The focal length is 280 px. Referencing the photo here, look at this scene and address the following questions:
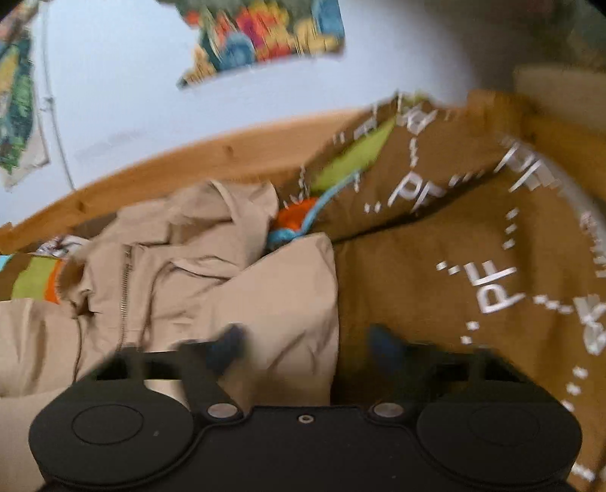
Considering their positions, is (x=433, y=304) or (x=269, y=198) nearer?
(x=433, y=304)

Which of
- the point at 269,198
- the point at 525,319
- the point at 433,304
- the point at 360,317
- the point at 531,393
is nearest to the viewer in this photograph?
the point at 531,393

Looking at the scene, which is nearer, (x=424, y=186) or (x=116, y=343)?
(x=424, y=186)

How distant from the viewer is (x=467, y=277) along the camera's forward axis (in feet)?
0.459

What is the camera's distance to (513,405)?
0.048m

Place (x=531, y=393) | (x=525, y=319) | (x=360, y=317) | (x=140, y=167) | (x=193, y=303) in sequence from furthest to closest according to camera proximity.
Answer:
1. (x=140, y=167)
2. (x=193, y=303)
3. (x=360, y=317)
4. (x=525, y=319)
5. (x=531, y=393)

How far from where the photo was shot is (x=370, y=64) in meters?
0.297

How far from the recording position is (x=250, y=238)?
236 millimetres

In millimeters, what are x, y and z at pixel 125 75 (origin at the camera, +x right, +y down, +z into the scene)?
(-281, -289, 300)

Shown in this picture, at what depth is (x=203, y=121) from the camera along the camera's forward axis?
348mm

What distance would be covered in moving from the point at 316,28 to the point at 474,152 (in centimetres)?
28.1

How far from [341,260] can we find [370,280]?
0.110ft

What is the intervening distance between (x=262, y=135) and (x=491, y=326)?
11.28 inches

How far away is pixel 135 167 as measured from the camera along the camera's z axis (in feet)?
1.045

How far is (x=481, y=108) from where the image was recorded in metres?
0.252

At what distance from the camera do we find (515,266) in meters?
0.123

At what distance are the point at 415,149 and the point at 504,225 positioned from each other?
0.080m

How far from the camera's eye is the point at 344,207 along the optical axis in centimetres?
21.2

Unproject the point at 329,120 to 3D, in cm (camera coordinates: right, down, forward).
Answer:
(2.5, -15.5, 28.2)

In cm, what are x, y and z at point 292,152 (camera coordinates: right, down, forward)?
(-1.5, -12.1, 29.9)

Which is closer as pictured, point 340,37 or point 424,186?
point 424,186

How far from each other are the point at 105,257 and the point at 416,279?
1.077ft

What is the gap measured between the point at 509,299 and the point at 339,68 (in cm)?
33.3
